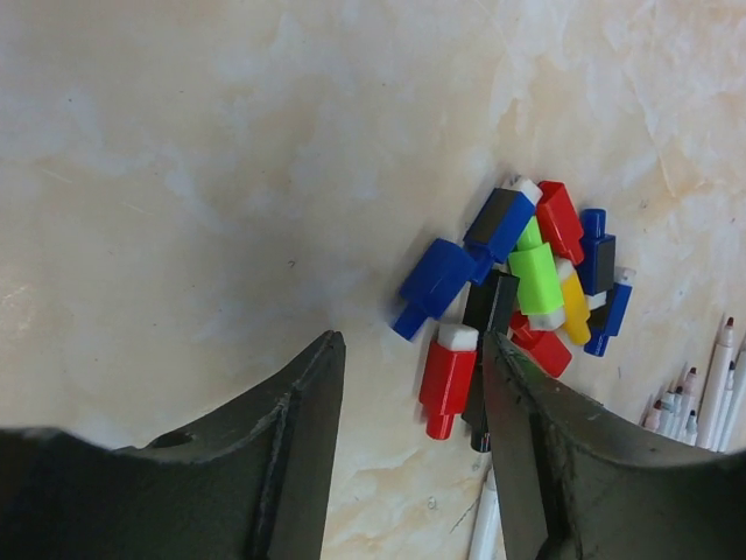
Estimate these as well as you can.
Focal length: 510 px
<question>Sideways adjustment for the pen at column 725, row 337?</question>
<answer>For the pen at column 725, row 337: 18.5 centimetres right.</answer>
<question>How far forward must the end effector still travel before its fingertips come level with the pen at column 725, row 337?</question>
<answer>Looks like 8.3 centimetres.</answer>
